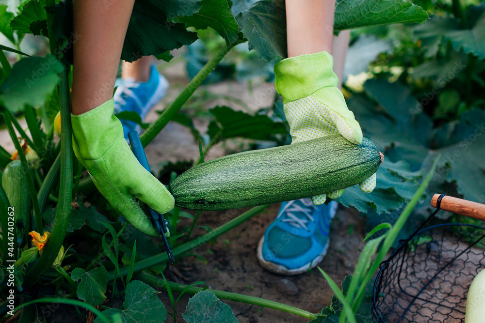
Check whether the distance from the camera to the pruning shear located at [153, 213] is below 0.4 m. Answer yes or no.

No.

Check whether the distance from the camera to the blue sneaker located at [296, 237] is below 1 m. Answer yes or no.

Yes.

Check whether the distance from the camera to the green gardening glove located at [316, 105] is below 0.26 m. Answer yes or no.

No.

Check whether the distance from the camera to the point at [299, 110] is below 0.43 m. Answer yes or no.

No.

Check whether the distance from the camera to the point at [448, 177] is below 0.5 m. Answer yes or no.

No.

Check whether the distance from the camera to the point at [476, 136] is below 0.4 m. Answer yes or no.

No.

